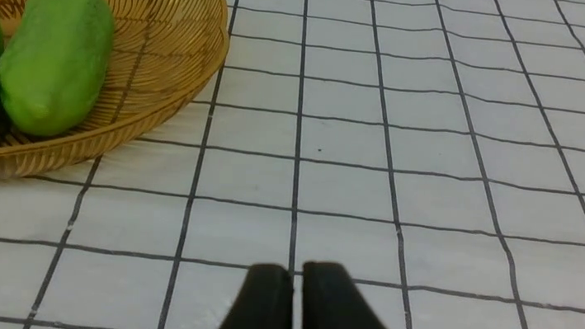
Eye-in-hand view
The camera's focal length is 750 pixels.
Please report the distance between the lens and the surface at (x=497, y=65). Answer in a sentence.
As far as I can tell, the surface at (x=497, y=65) is 49.4 cm from the camera.
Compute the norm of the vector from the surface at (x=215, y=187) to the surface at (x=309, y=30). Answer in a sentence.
The distance from the surface at (x=215, y=187) to the surface at (x=309, y=30) is 17.7 cm.
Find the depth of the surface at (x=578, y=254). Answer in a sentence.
The camera depth at the surface at (x=578, y=254) is 35.9 cm.
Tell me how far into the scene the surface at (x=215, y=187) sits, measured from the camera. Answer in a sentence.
The surface at (x=215, y=187) appears at a camera distance of 36.1 cm.
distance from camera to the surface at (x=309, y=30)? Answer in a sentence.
The distance from the camera to the surface at (x=309, y=30) is 49.7 cm.
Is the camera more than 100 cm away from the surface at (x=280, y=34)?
No
